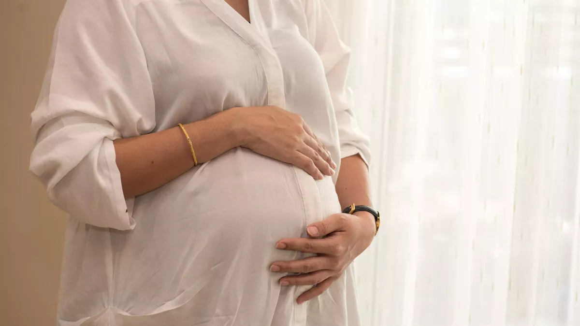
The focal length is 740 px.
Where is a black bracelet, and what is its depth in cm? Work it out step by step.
Pixel: (364, 209)
Edges: (345, 207), (380, 221)
Apparent span = √((380 − 345)² + (221 − 207)²) = 38 px
Actual span ≈ 5.2 cm
Depth = focal length × actual span ÷ apparent span = 740 × 5.2 ÷ 38 = 101.3 cm
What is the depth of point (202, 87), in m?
0.895
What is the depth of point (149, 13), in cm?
90.4
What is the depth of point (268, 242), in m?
0.884
